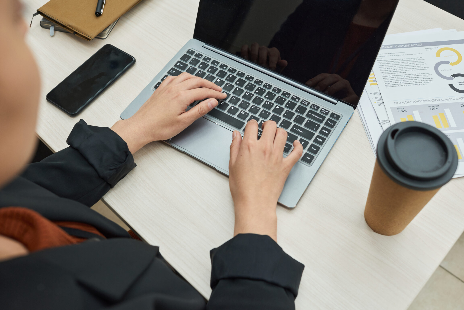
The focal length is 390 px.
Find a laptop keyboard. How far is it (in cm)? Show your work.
Location: (261, 104)
Endpoints: (176, 62), (327, 138)
Apparent size = √((327 − 176)² + (138 − 62)²) = 169 px
Physical size ≈ 26.2 cm
Depth = focal length × physical size ÷ apparent size = 390 × 26.2 ÷ 169 = 60.5 cm
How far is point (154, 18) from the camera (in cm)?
74.5
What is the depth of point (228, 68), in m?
0.640
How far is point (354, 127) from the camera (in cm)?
59.2
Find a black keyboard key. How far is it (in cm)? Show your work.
Location: (226, 118)
Endpoints: (209, 111), (242, 126)
Apparent size = √((242 − 209)² + (126 − 111)²) = 36 px
Physical size ≈ 5.6 cm
Depth = focal length × physical size ÷ apparent size = 390 × 5.6 ÷ 36 = 60.7 cm
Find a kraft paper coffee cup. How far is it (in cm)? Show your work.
Location: (407, 175)
Endpoints: (376, 231), (433, 127)
Apparent size = √((433 − 376)² + (231 − 127)²) = 119 px
Physical size ≈ 12.4 cm
Depth = focal length × physical size ÷ apparent size = 390 × 12.4 ÷ 119 = 40.6 cm
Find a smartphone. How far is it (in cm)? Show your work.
Location: (90, 79)
Endpoints: (56, 105), (125, 52)
Apparent size = √((125 − 56)² + (105 − 52)²) = 87 px
Physical size ≈ 14.9 cm
Depth = focal length × physical size ÷ apparent size = 390 × 14.9 ÷ 87 = 66.8 cm
